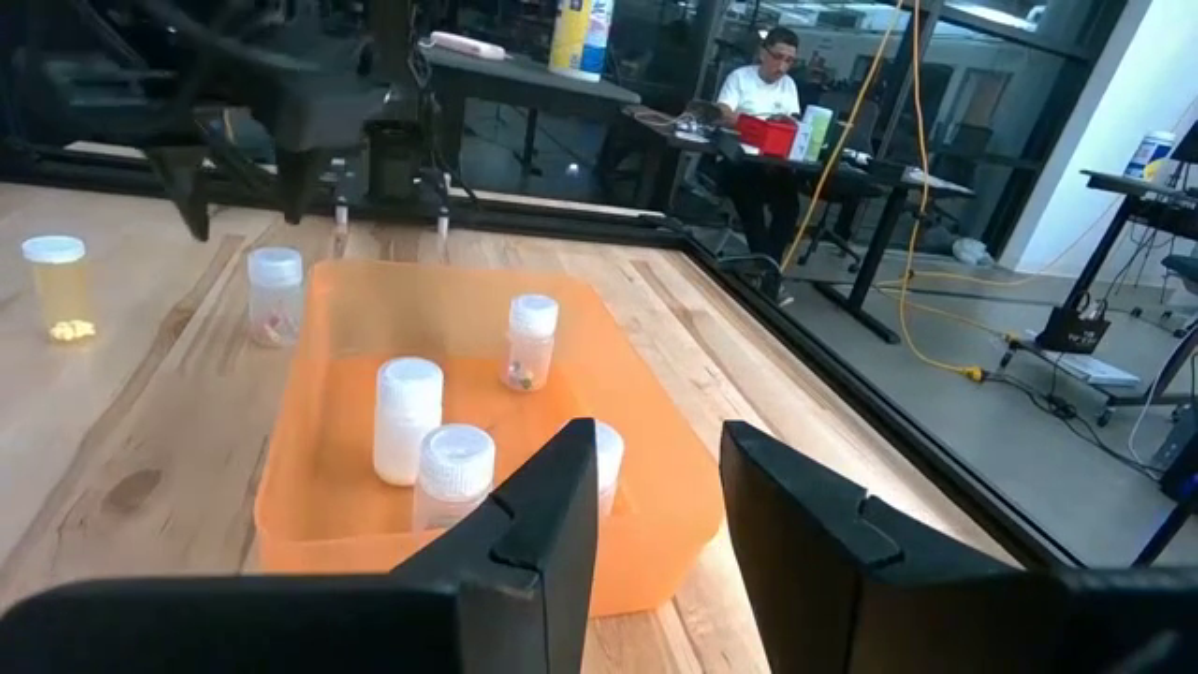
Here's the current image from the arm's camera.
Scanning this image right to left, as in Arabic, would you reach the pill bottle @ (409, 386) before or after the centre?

After.

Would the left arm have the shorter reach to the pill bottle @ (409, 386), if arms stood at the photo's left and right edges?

Yes.

